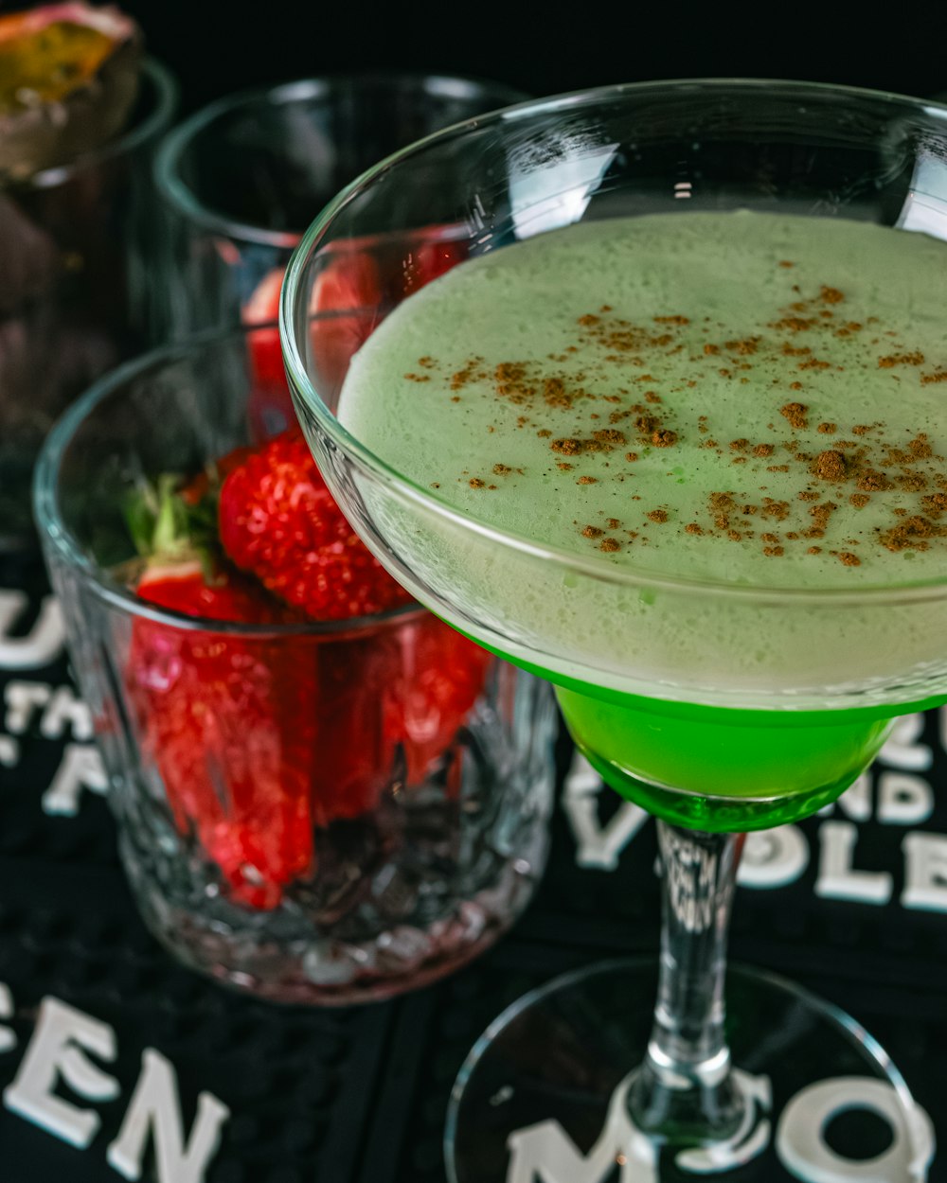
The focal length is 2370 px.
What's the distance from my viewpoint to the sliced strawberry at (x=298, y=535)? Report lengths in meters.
0.335 meters
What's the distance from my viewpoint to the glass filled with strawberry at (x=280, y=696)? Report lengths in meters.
0.333 meters
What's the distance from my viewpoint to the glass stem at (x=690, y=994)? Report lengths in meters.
0.350 meters
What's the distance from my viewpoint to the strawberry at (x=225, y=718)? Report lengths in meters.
0.337 meters
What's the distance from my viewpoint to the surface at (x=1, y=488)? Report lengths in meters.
0.453 meters
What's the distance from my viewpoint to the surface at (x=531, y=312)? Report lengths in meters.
0.306 meters
